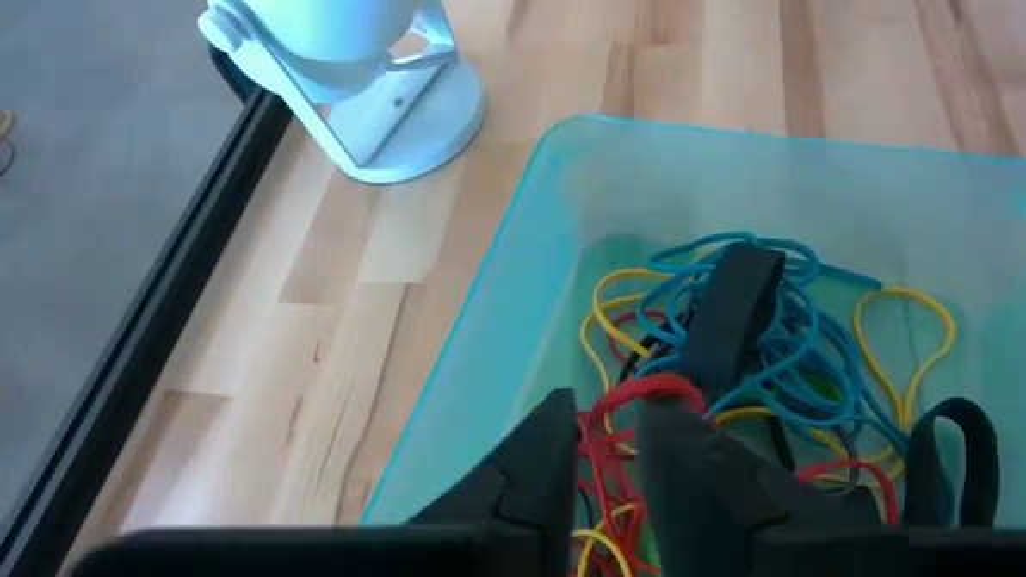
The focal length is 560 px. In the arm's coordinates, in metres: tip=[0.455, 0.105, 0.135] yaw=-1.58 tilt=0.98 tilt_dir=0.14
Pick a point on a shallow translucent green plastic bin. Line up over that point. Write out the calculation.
Shallow translucent green plastic bin: at (970, 226)
Spot straight below the gripper: (650, 549)
Error right in the image ≈ 0.129 m
Error up in the image ≈ 0.097 m
Image right, in the arm's axes = (cos(yaw), sin(yaw)) = (cos(-1.58), sin(-1.58)) = (-0.009, -1.000)
Image up, in the arm's axes = (-sin(yaw), cos(yaw)) = (1.000, -0.009)
Move = error right * image right + error up * image up = 0.129 * (-0.009, -1.000) + 0.097 * (1.000, -0.009) = (0.096, -0.130) m
New position = tip + move = (0.455, 0.105) + (0.096, -0.130) = (0.551, -0.025) m
Distance to move = sqrt(0.096^2 + (-0.130)^2) = 0.162 m
Already lined up (within 0.02 m)? 0.162 >= 0.02, so no
